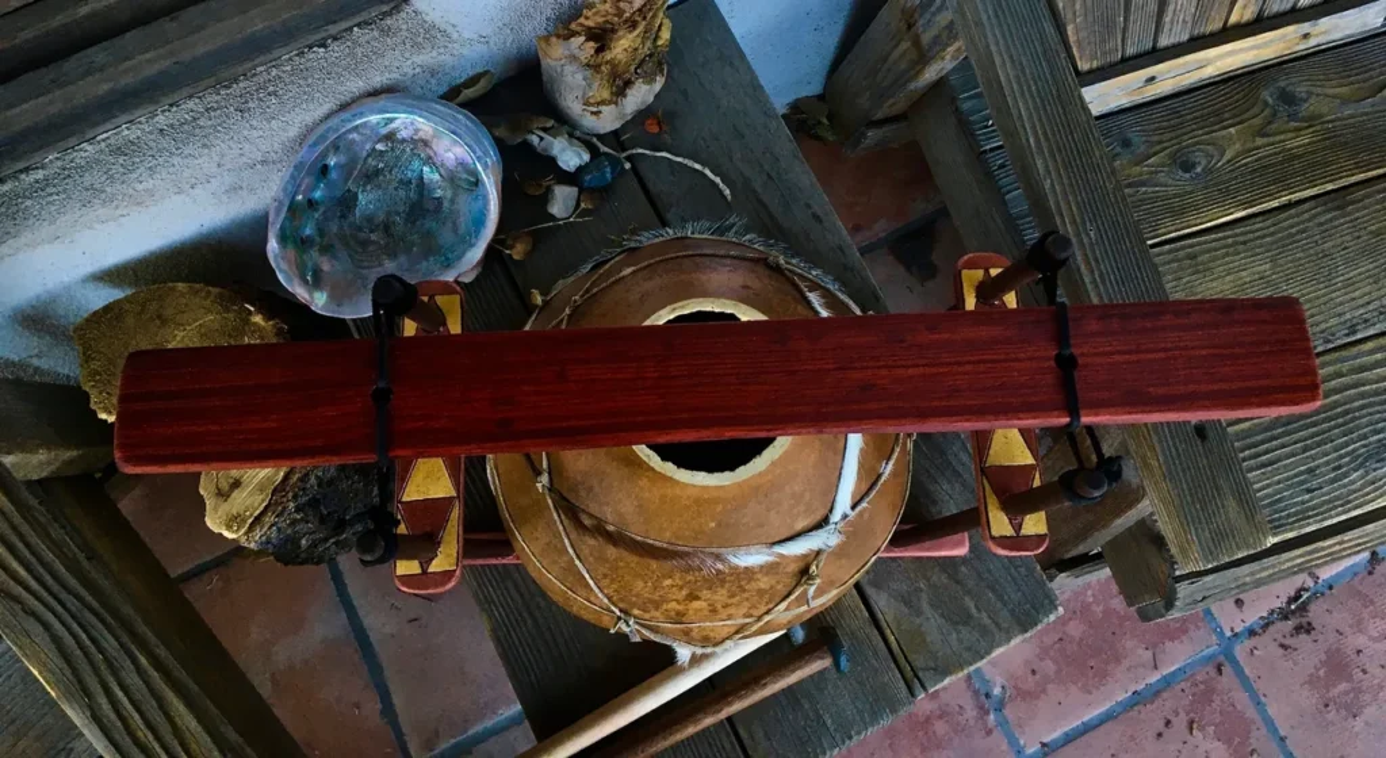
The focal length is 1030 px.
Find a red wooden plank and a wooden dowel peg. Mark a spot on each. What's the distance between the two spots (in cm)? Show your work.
Red wooden plank: at (713, 382), depth: about 50.2 cm
Wooden dowel peg: at (1027, 268), depth: about 60.1 cm
Offset across the image: about 19.6 cm
Depth offset = 60.1 - 50.2 = 9.9 cm
Straight-line distance = sqrt(offset across the image^2 + depth offset^2) = sqrt(19.6^2 + 9.9^2) = 22.0 cm
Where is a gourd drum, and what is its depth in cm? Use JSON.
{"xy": [700, 498], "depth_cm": 57.8}
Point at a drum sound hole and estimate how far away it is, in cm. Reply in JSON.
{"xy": [718, 448], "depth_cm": 67.5}
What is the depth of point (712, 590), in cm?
62.1
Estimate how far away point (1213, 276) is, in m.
0.862
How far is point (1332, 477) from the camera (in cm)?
85.2
